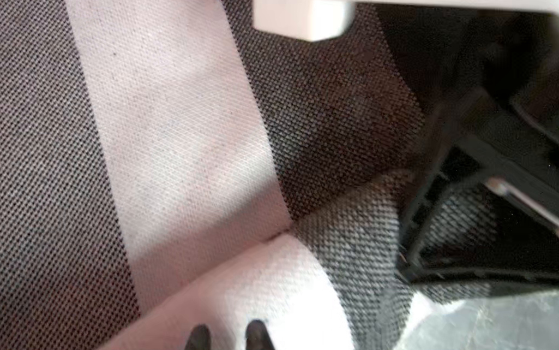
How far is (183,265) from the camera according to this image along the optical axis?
0.528 ft

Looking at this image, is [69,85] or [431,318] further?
[431,318]

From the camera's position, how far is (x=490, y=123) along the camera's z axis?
0.334 ft

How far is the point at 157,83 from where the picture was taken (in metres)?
0.17

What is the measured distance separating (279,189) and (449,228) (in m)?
0.07

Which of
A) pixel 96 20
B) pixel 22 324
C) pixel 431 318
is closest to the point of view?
pixel 22 324

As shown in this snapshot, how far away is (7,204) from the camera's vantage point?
5.79 inches

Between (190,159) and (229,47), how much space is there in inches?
2.27

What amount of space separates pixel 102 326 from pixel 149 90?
0.323ft

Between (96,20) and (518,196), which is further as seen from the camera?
(96,20)

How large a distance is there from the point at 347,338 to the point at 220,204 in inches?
2.81

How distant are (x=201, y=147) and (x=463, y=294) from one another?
11.8 cm

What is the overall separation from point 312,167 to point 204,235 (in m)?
0.06

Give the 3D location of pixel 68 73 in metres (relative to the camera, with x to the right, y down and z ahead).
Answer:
(-0.102, -0.045, 0.160)

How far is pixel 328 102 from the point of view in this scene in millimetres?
185

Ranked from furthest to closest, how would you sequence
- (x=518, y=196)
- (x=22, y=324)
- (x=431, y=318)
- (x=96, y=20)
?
(x=431, y=318)
(x=96, y=20)
(x=22, y=324)
(x=518, y=196)

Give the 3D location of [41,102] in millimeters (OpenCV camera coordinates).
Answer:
(-112, -32, 155)

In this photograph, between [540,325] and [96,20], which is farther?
[540,325]

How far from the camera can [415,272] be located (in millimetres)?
136

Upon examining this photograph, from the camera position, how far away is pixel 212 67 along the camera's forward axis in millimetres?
175

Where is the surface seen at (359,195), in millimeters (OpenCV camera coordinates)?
(28, 6, 143)

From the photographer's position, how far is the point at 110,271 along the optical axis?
15.5cm

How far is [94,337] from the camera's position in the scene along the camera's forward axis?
0.494 feet
